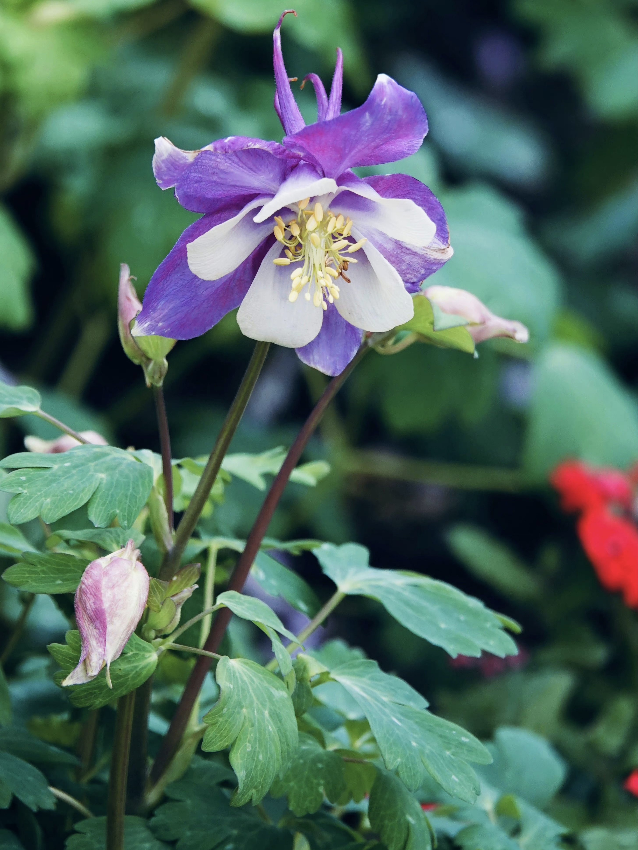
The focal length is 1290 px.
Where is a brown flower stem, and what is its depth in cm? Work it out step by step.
Location: (242, 571)
Endpoints: (151, 779), (361, 347)
Size in the image = √((361 − 151)² + (779 − 347)²) = 480 px
Actual size ≈ 9.3 cm
Depth = focal length × actual size ÷ size in the image = 1290 × 9.3 ÷ 480 = 25.0 cm
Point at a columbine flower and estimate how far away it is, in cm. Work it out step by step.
Location: (302, 226)
Endpoints: (133, 333), (427, 127)
Size in the image = √((427 − 133)² + (333 − 127)²) = 359 px
Actual size ≈ 6.5 cm
Depth = focal length × actual size ÷ size in the image = 1290 × 6.5 ÷ 359 = 23.4 cm
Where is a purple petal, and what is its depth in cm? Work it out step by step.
Location: (365, 132)
Endpoints: (295, 152), (423, 110)
Size in the image = √((423 − 295)² + (152 − 110)²) = 135 px
Actual size ≈ 2.3 cm
Depth = focal length × actual size ÷ size in the image = 1290 × 2.3 ÷ 135 = 22.0 cm
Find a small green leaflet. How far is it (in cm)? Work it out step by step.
Location: (419, 603)
Endpoints: (314, 552), (516, 652)
Size in the image = √((516 − 314)² + (652 − 552)²) = 225 px
Actual size ≈ 4.6 cm
Depth = focal length × actual size ÷ size in the image = 1290 × 4.6 ÷ 225 = 26.4 cm
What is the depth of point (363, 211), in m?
0.236
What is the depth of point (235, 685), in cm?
21.7
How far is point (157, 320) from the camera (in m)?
0.230
